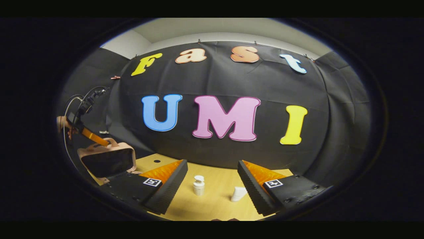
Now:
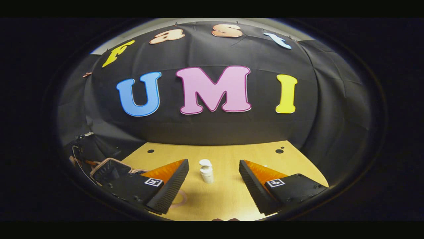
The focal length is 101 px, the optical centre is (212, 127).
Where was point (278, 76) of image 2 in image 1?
[287, 107]
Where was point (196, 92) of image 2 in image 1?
[208, 119]
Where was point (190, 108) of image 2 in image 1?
[201, 133]
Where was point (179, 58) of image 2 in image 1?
[199, 84]
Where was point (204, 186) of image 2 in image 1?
[194, 198]
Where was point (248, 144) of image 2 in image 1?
hidden
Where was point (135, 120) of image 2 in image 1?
[151, 133]
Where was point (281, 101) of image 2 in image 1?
[287, 133]
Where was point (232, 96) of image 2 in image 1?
[239, 126]
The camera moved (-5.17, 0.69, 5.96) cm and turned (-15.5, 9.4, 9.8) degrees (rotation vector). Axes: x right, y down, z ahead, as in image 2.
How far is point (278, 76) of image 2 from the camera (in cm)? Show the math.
Same point in image 1: (287, 107)
Lens distortion: too large to triangulate
Depth by eye ≈ 39.9 cm
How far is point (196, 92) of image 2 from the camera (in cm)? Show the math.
Same point in image 1: (208, 119)
Lens distortion: too large to triangulate
Depth by eye ≈ 46.9 cm
